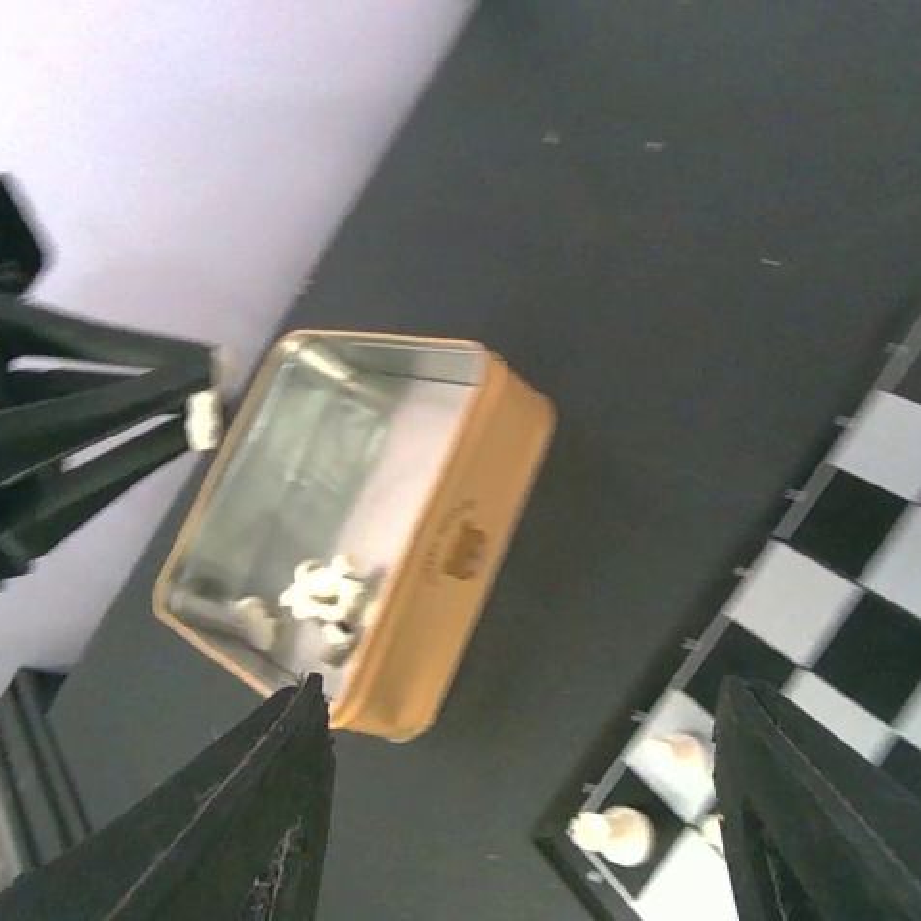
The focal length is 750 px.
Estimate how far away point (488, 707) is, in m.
0.326
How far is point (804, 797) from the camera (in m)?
0.068
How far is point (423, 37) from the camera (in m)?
0.673
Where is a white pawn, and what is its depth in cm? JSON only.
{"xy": [616, 833], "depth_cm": 24.1}
